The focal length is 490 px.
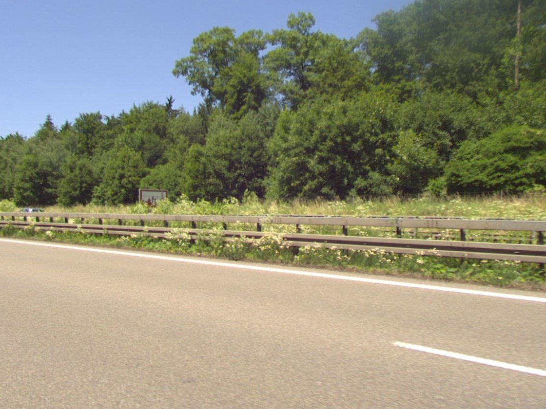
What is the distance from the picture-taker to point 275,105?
6104 cm

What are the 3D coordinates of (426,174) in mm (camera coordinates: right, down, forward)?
(12404, -2393, 40675)

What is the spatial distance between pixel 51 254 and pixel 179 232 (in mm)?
4122

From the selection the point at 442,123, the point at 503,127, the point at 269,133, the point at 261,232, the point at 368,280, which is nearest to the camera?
the point at 368,280

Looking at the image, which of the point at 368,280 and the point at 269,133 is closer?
the point at 368,280

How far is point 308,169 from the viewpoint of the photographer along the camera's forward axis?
46.1m

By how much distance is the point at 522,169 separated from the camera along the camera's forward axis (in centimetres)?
3459

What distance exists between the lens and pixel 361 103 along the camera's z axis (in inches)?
1814

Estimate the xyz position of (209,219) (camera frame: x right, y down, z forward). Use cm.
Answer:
(-189, 43, 1422)

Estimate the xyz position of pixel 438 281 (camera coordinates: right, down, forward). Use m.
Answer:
(3.04, 1.38, 9.34)

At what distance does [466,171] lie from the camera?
37.2 metres

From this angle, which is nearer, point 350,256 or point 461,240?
point 461,240

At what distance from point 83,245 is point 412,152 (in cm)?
2894

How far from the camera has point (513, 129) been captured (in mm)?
36295

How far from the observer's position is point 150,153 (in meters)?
66.9

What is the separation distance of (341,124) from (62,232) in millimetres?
29491

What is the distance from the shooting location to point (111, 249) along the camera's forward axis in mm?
16128

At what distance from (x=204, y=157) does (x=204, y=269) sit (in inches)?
1843

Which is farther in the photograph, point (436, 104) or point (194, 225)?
point (436, 104)

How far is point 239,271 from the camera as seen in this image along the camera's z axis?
1088cm

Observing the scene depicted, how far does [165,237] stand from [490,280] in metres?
9.46

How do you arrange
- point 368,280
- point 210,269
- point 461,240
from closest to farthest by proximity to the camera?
point 368,280 → point 461,240 → point 210,269

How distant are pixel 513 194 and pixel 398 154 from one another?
870 cm
